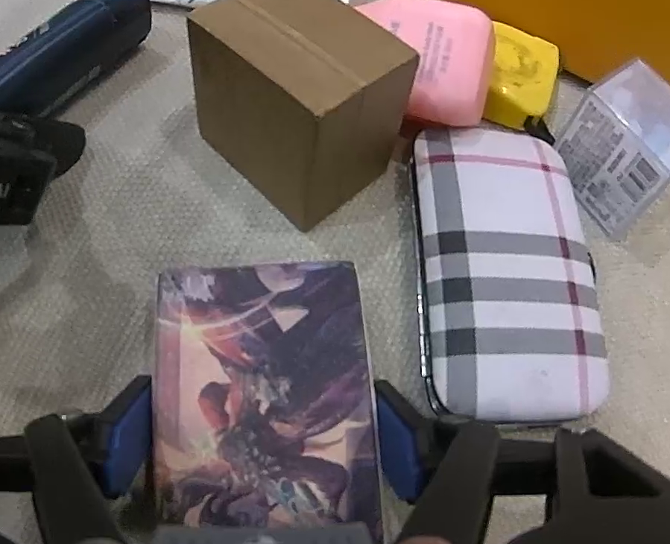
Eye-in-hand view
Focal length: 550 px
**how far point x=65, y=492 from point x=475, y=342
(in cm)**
11.3 cm.

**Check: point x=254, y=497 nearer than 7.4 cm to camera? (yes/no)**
No.

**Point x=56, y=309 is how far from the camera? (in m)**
0.154 m.

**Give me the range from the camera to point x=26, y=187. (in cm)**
13.1 cm.

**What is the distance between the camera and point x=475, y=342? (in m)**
0.150 m.

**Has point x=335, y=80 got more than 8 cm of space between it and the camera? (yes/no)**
Yes.

